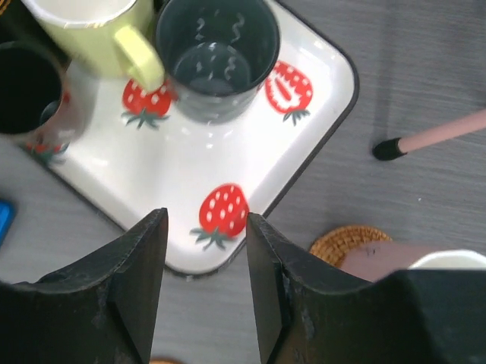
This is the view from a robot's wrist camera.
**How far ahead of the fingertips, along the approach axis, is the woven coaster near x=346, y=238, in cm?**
Roughly 7.3 cm.

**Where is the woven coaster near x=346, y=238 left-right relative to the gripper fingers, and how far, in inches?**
5.1 in right.

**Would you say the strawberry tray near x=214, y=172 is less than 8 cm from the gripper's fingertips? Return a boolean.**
False

